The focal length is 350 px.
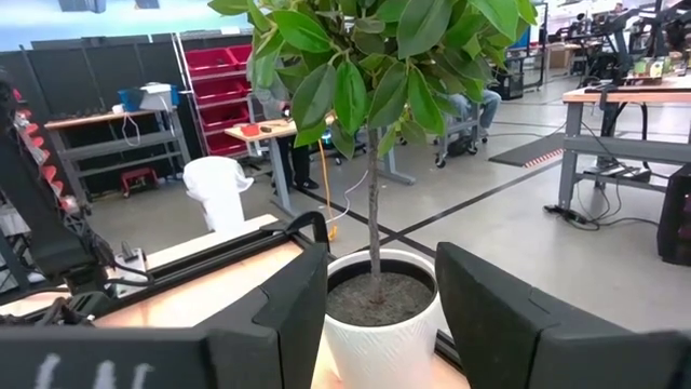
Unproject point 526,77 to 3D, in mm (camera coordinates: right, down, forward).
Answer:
(2912, -1940, 5616)

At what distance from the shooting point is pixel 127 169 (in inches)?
156.69

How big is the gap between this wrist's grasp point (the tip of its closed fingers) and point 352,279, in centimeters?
29.2

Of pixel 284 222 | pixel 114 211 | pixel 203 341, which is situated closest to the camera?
pixel 203 341

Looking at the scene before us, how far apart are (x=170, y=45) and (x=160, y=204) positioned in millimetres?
1900

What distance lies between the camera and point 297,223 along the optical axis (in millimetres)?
754

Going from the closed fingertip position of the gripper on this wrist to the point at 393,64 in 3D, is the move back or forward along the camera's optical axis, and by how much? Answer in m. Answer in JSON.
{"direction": "forward", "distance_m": 0.106}

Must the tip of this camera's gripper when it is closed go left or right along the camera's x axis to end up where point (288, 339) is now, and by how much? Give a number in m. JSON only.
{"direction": "left", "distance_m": 0.021}

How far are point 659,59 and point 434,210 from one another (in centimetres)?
162.8

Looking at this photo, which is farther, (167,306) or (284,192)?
(284,192)

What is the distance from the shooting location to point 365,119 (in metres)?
0.229

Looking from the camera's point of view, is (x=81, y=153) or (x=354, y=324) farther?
(x=81, y=153)

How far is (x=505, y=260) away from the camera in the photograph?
202.0cm

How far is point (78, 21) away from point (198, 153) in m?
1.770

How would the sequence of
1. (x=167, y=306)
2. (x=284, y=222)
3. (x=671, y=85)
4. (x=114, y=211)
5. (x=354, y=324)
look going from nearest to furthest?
(x=354, y=324) < (x=167, y=306) < (x=284, y=222) < (x=671, y=85) < (x=114, y=211)

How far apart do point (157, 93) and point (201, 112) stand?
27.09 inches

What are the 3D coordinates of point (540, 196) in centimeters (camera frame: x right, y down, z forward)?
(152.7, -0.6, 273.5)

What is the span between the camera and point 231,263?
681 millimetres

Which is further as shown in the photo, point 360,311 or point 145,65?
point 145,65

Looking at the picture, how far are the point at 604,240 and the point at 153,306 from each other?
2382mm

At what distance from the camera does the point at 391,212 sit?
2.842 meters

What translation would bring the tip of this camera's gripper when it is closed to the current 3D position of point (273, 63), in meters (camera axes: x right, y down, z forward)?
(-0.062, -0.113, 0.137)

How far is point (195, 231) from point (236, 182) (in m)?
0.622

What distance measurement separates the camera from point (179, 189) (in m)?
4.025

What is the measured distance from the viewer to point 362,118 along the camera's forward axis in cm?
22.7

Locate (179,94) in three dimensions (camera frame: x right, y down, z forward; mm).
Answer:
(-1973, -1208, 4093)

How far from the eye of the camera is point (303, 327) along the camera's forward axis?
73 millimetres
